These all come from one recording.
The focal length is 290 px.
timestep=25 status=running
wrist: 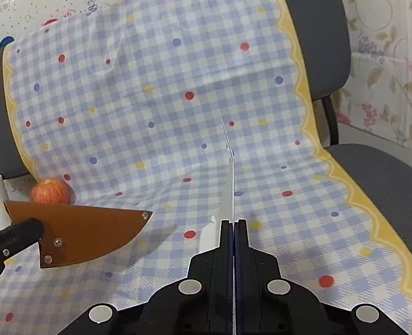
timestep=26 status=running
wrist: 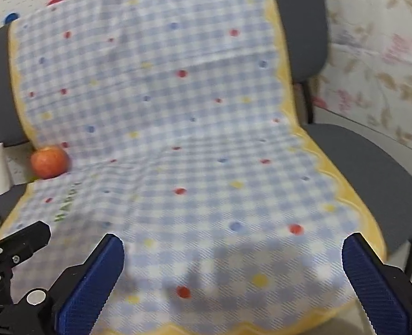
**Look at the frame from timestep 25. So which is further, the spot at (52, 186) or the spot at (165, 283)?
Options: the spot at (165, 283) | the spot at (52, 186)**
the spot at (52, 186)

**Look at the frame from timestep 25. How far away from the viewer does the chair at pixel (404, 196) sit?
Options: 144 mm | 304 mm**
304 mm

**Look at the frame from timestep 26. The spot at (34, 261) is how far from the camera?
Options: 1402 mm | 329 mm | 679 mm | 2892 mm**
329 mm

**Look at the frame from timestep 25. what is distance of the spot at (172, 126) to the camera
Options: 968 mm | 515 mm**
515 mm

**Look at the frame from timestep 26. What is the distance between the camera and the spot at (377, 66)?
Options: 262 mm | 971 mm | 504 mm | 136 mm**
504 mm

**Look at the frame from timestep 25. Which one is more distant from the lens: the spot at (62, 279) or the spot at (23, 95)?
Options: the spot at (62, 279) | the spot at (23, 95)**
the spot at (23, 95)

